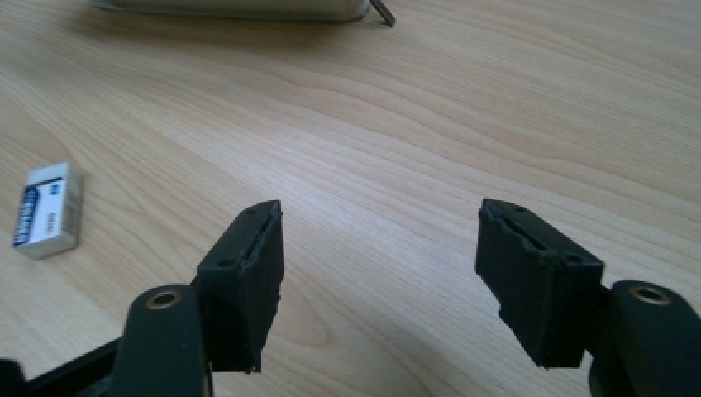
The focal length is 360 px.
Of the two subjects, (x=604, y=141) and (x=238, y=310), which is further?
(x=604, y=141)

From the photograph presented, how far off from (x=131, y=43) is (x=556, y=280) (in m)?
0.28

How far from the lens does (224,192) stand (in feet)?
0.55

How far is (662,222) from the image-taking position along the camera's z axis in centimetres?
15.2

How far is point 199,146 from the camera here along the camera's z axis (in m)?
0.18

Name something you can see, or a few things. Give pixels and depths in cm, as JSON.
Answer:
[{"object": "eraser", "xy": [48, 209], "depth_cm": 15.1}]

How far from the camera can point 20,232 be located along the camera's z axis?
14.5 centimetres

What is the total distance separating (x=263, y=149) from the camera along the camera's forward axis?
0.597ft

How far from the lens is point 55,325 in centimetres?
13.5

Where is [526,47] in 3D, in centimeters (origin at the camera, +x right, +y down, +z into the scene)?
(11.1, -9.5, 22.4)

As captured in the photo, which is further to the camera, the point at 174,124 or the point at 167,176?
the point at 174,124

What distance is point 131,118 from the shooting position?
19.8 centimetres

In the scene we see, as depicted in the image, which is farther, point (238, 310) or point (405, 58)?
point (405, 58)

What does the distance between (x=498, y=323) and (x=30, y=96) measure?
0.912ft

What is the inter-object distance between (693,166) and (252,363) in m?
0.21

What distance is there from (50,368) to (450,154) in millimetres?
182

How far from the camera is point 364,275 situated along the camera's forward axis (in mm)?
143

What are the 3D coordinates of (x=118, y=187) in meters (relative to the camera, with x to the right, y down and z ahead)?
(-0.111, -0.005, 0.171)
